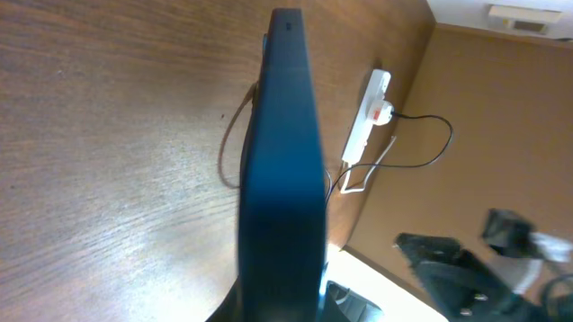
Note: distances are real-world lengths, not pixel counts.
range the point at (505, 254) to the point at (398, 27):
19.8 in
the point at (490, 48) distance from lens:
32.5 in
the point at (398, 27) depth (from camera):
24.6 in
the point at (505, 254) depth:
11.9 in
